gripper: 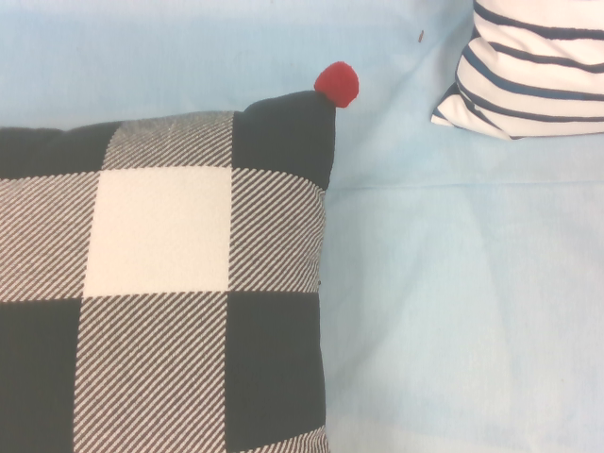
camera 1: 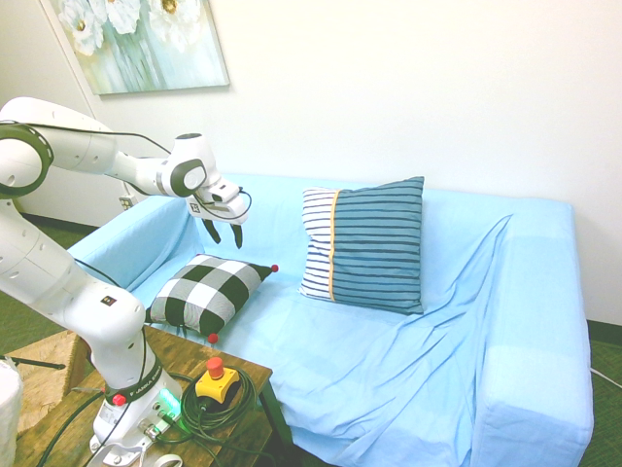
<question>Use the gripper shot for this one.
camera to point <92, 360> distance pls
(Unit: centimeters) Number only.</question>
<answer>21.6</answer>
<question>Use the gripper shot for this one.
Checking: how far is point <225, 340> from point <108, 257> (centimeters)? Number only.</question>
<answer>5.7</answer>
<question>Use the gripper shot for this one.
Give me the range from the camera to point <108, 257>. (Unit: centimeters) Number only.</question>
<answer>22.5</answer>
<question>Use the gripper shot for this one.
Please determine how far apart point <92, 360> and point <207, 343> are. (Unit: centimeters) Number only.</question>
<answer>4.3</answer>
